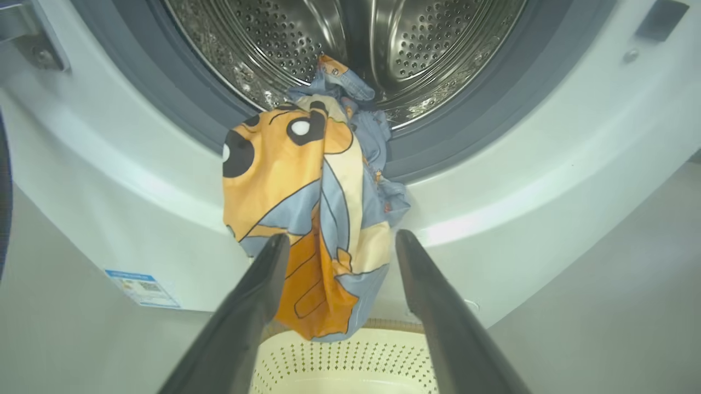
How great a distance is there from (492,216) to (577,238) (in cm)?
9.9

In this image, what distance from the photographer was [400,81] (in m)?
0.525

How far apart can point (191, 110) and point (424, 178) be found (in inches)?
8.06

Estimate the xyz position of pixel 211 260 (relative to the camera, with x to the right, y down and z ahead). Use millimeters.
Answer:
(-159, 83, 314)

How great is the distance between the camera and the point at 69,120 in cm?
20.4

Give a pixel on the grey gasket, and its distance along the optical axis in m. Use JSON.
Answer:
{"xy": [465, 132], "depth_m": 0.205}

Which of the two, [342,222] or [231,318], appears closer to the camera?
[231,318]

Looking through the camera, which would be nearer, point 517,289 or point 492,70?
point 492,70

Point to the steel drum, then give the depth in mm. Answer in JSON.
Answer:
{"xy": [438, 50], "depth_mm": 486}

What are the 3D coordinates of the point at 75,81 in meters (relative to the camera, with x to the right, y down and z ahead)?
(-0.197, -0.079, 0.186)

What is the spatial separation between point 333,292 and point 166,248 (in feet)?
0.698

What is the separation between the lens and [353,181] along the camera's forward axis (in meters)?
0.204

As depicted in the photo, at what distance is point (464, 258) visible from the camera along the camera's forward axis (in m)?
0.291

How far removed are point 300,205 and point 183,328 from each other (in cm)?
39.7

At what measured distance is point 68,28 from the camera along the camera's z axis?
16.3cm

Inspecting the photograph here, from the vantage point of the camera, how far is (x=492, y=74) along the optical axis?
20.6 cm

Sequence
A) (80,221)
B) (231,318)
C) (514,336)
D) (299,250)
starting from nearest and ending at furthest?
(231,318) < (299,250) < (80,221) < (514,336)

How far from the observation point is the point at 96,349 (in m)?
0.394

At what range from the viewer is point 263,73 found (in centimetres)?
51.3
